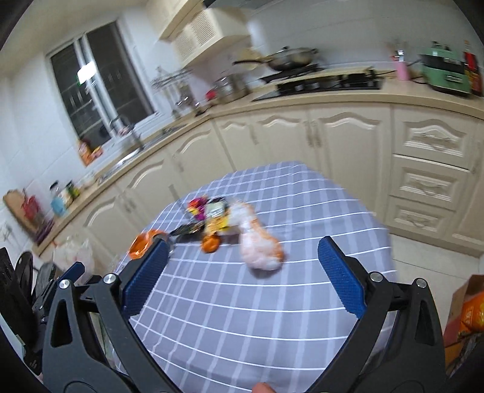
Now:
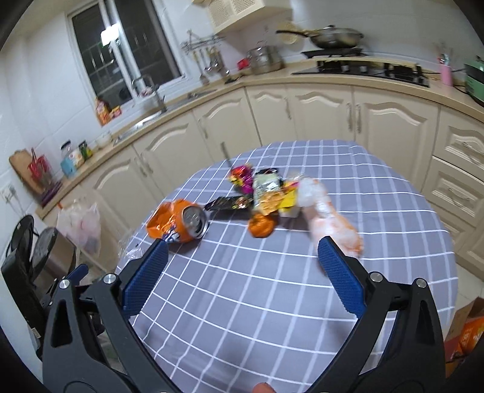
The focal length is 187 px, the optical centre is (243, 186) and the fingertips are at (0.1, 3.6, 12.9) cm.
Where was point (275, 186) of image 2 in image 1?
[221, 212]
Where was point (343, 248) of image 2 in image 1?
[264, 254]
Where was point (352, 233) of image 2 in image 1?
[270, 243]
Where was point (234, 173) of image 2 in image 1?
[191, 204]
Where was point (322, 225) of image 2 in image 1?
[245, 239]
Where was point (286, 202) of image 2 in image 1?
[222, 224]
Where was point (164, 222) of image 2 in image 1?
[141, 248]
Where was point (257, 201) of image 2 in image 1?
[206, 225]
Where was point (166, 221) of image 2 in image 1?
[143, 247]
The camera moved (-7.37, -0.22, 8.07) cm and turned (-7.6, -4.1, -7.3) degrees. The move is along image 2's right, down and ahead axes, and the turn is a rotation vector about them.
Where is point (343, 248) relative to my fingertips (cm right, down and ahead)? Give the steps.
Match in image 1: (264, 254)
Lens distortion: too large to triangulate
Estimated depth ≈ 17.2 cm
Right of the camera ≈ 10.8 cm
Down from the camera ≈ 6.6 cm
Offset = (right, down, depth) - fingertips = (10.8, 6.6, 17.2) - (0.1, 3.6, 12.9) = (10.7, 3.0, 4.3) cm
Between the fingers? no
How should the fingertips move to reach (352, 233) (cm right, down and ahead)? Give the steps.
Match in image 1: (270, 243)
Lens distortion: too large to triangulate
Estimated depth ≈ 17.8 cm
Right of the camera ≈ 12.1 cm
Down from the camera ≈ 5.2 cm
Offset = (right, down, depth) - fingertips = (12.1, 5.2, 17.8) - (0.1, 3.6, 12.9) = (12.0, 1.6, 4.9) cm
Between the fingers? no
